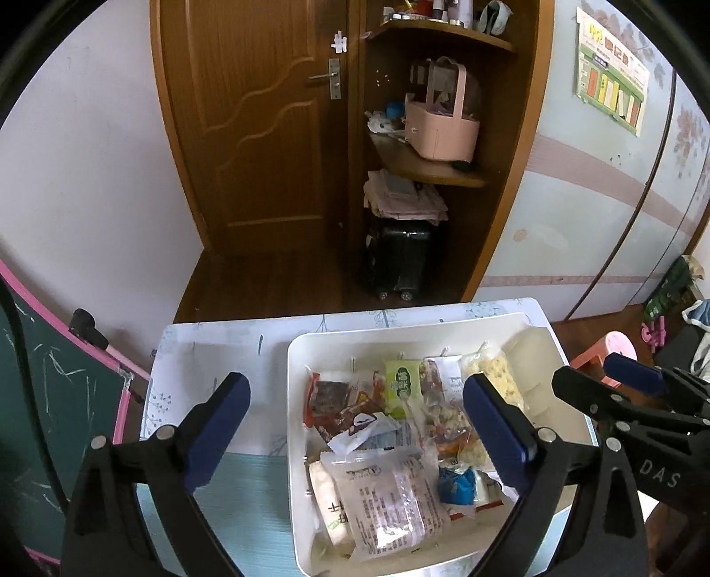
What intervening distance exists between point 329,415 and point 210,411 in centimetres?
19.9

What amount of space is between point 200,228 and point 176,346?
1.21m

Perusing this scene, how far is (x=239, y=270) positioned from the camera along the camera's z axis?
1.37 m

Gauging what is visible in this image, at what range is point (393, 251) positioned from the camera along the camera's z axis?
41.57 inches

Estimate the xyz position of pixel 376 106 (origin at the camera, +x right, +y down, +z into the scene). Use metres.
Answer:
(0.097, -0.804, 0.920)

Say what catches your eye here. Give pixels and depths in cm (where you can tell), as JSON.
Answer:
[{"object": "green chalkboard", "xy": [48, 399]}, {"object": "table", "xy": [213, 346], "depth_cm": 35.9}, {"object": "pink basket", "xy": [443, 128], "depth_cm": 61.4}, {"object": "brown packet", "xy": [355, 421], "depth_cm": 24.8}, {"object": "blue packet", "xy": [457, 483], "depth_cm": 18.7}, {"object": "wooden door", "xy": [262, 115], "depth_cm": 92.1}]

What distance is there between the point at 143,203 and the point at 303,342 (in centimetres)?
105.8

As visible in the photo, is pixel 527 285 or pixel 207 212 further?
pixel 207 212

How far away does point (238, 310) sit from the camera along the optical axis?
119.7 cm

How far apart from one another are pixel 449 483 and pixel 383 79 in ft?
4.03

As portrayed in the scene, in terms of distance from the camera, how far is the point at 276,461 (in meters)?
0.26

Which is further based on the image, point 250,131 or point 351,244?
point 351,244

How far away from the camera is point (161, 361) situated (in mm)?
335

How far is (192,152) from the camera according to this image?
3.221 feet

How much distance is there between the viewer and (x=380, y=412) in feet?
0.88

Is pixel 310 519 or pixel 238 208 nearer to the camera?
pixel 310 519

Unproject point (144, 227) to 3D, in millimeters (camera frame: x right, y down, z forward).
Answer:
(-851, -298, 844)

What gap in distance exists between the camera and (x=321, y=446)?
0.827ft
